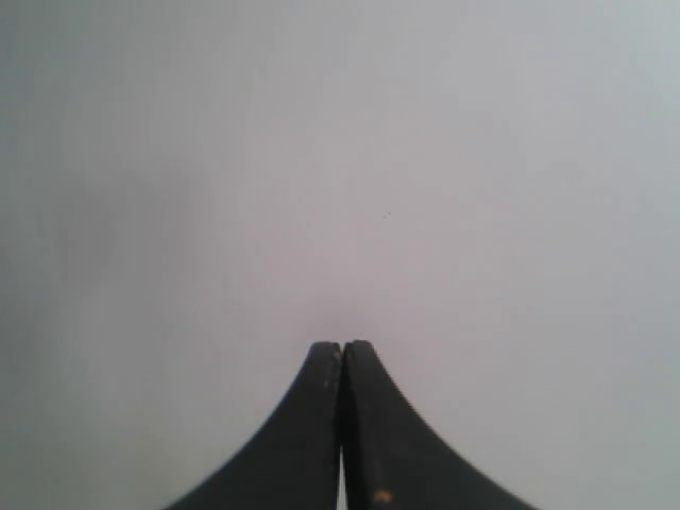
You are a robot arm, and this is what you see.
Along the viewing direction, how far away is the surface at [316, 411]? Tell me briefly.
8.5cm, roughly.
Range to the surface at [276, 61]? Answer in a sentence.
I'd estimate 36.2cm.
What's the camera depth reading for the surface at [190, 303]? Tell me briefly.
Approximately 37.6cm.
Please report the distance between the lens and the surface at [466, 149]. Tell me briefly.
33.9cm.
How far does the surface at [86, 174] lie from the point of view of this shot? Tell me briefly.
About 38.7cm.
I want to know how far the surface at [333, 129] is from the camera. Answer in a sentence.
Its depth is about 35.5cm.
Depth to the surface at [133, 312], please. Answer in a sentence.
It's 38.4cm away.
